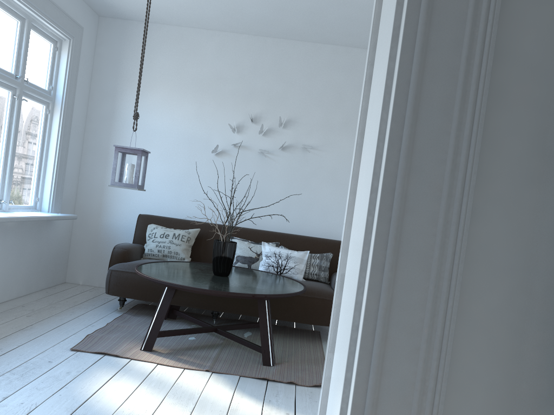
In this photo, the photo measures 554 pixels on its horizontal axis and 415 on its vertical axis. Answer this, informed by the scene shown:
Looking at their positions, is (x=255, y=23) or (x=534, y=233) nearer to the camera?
(x=534, y=233)

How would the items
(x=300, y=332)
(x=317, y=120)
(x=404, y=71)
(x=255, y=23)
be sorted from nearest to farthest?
(x=404, y=71) → (x=300, y=332) → (x=255, y=23) → (x=317, y=120)

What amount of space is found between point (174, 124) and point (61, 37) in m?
1.28

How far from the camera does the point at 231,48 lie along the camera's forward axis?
496 centimetres

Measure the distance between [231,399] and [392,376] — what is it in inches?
75.3

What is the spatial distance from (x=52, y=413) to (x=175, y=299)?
183 cm

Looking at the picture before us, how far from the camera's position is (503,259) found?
3.18 feet

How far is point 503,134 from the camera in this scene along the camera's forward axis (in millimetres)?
966

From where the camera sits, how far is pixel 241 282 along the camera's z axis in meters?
3.52

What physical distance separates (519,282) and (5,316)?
12.1 feet

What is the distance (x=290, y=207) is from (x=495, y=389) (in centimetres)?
402

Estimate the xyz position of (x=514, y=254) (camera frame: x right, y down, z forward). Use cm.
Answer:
(48, 8, 97)

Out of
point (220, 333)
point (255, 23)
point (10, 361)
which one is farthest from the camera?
point (255, 23)

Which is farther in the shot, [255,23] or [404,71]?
[255,23]

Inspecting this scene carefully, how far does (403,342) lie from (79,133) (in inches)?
186

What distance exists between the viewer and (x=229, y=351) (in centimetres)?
346

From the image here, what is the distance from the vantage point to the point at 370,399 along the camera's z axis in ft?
3.03

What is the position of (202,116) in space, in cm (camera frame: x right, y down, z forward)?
(-77, -103, 498)

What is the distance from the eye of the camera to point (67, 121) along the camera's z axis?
451 centimetres

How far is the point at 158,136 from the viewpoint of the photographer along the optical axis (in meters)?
5.00

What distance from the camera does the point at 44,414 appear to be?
2.19 m

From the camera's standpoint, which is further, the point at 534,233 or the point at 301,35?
the point at 301,35

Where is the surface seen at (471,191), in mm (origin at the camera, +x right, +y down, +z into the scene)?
(369, -47, 911)
